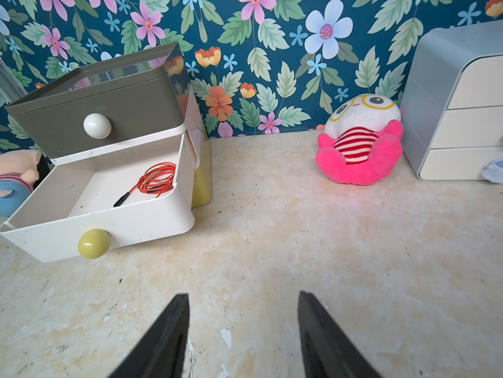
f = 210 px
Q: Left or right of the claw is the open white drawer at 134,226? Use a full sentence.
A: Compared with the jaws, the open white drawer at 134,226 is off to the left.
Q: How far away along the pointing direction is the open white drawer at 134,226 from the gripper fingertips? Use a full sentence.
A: Along the gripper's pointing direction, the open white drawer at 134,226 lies ahead of the fingertips by 12.3 cm.
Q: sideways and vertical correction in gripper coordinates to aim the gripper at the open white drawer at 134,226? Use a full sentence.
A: To center the open white drawer at 134,226 on the tool axis, the gripper moves 11.4 cm left and 5.3 cm down.
